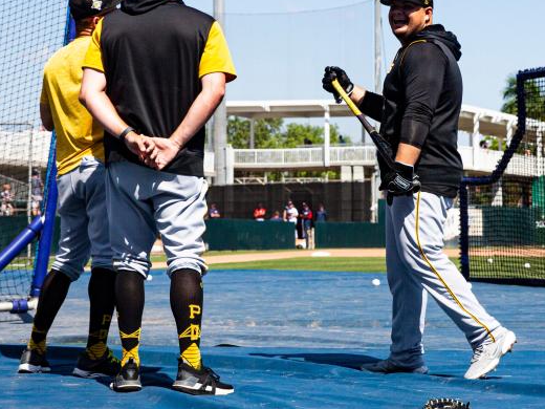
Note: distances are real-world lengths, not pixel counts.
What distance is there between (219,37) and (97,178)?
104 cm

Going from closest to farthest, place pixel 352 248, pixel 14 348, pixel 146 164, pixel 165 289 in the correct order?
pixel 146 164 → pixel 14 348 → pixel 165 289 → pixel 352 248

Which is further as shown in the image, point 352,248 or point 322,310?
point 352,248

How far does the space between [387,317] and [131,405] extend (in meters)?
4.99

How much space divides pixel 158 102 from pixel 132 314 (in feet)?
3.23

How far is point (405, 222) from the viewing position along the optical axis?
5.23 metres

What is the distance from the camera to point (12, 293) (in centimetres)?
1136

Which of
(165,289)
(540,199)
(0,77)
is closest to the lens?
(0,77)

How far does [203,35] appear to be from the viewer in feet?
15.4

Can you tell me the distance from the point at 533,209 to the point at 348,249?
19.1 meters

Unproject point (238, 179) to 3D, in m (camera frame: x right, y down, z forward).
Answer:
(-2.16, -1.56, 64.50)

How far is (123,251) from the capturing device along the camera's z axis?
188 inches

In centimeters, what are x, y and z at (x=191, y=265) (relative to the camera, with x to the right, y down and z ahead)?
(-37, 28, 470)

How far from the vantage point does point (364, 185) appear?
45157 millimetres

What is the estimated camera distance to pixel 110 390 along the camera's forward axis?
4.68 meters

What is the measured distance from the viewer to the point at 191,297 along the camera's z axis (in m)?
4.68

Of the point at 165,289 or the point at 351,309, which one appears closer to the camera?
the point at 351,309

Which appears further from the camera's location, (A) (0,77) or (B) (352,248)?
(B) (352,248)

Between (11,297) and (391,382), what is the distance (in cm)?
609

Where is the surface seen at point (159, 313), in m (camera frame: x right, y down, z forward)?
(-1.03, 0.99, 9.38)

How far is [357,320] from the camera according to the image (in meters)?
8.71

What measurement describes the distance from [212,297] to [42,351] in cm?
604

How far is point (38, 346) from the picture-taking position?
535 cm
